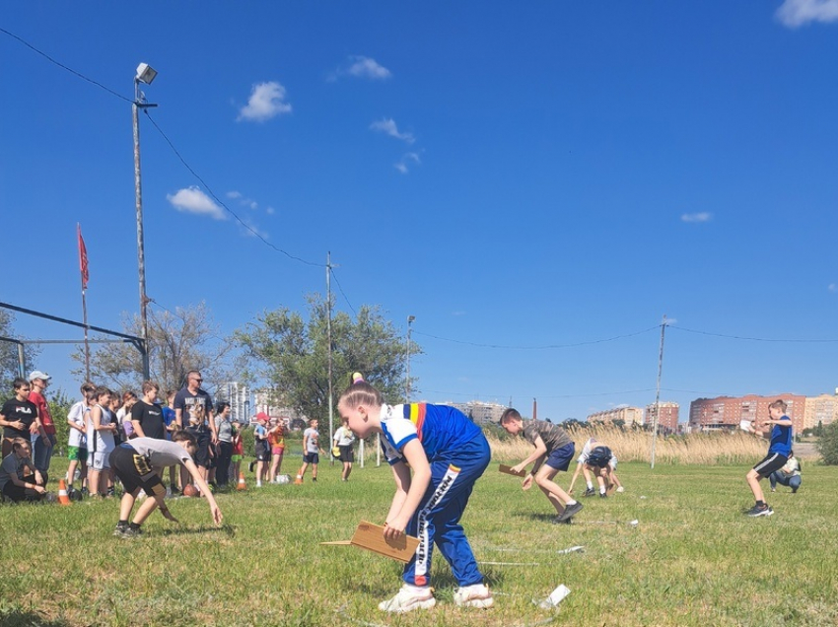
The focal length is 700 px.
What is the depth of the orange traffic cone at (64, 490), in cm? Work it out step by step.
Edge pixels: (62, 479), (64, 505)
Real span: about 38.6 cm
Span in the image = sqrt((64 - 62)^2 + (505 - 479)^2) = 26 px
Depth = focal length * real span / span in the image = 700 * 38.6 / 26 = 1039.2 cm
